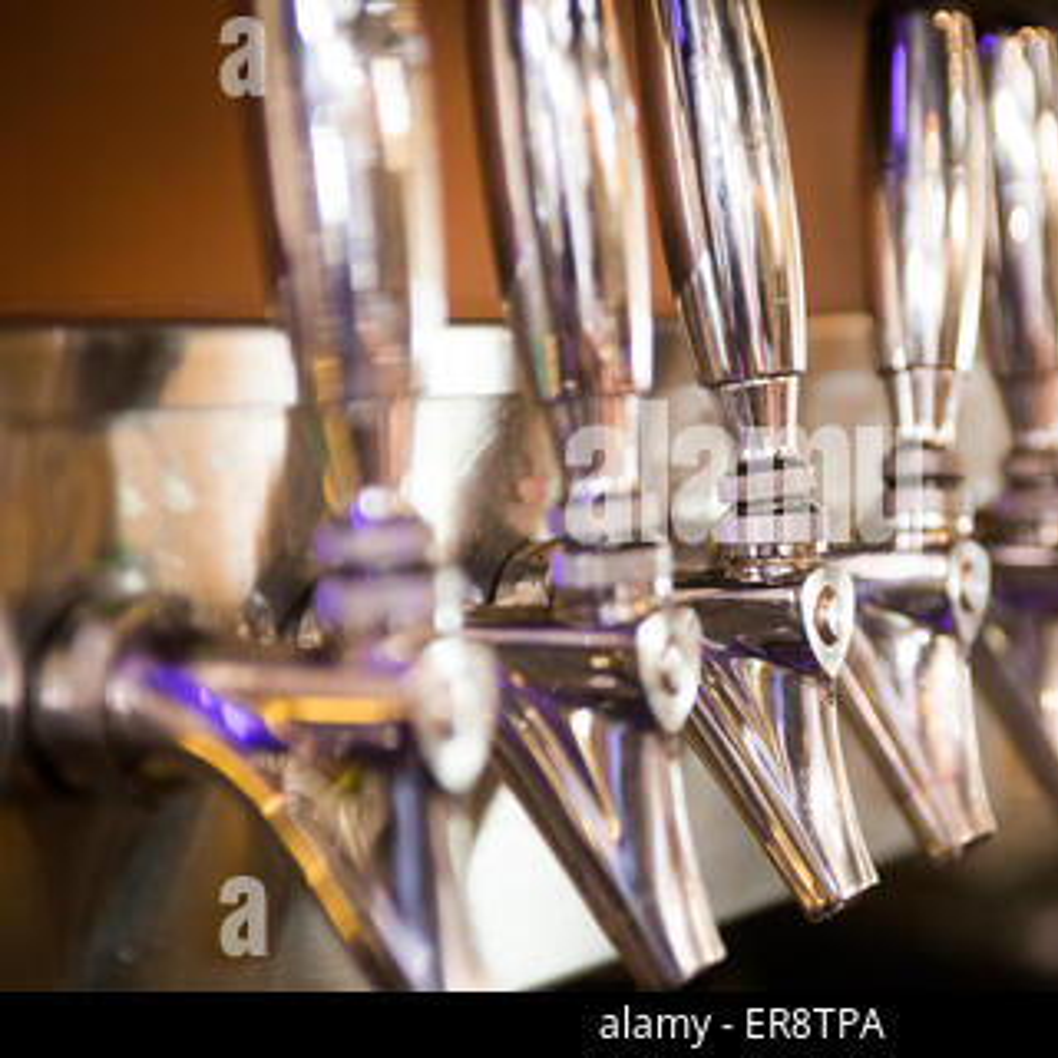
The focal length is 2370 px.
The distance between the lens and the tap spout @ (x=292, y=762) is 462mm.
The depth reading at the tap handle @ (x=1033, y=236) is 602mm.
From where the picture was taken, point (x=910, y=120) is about 566mm away.
